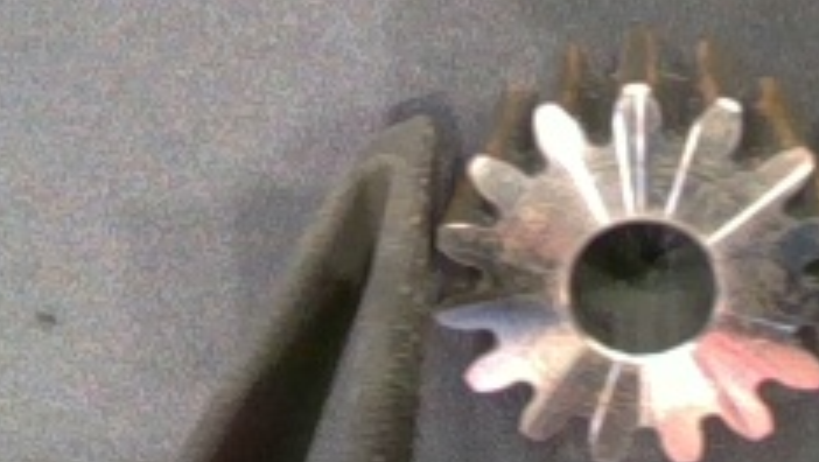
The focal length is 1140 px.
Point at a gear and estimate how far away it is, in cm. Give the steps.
Position in the image: (645, 302)
Edge pixels: (644, 85), (644, 425)
Apparent size = 425 - 85 = 340 px
Real size: about 3.4 cm
Distance from the camera = focal length * real size / apparent size = 1140 * 3.4 / 340 = 11.4 cm
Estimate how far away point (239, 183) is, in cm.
14.3
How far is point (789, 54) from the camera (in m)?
0.130
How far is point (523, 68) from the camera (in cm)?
13.4
